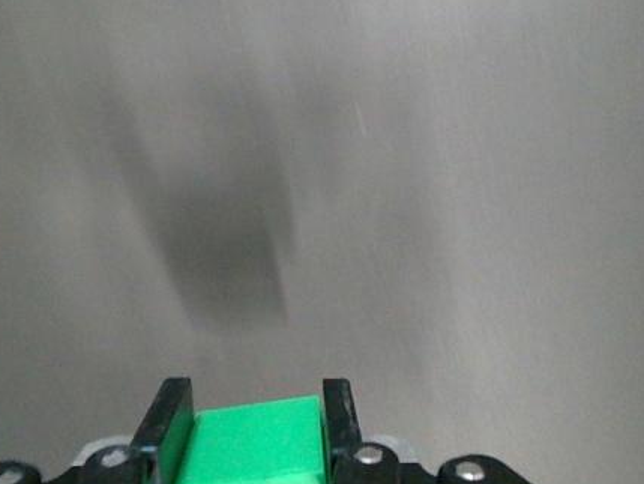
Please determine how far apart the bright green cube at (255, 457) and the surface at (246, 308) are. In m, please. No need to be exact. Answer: 0.09
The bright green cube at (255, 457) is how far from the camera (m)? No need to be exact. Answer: 0.13
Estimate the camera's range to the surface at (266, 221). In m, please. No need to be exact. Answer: 0.20
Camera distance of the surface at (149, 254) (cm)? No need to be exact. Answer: 21
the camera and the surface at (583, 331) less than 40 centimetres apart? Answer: yes
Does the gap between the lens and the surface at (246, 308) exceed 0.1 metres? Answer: yes
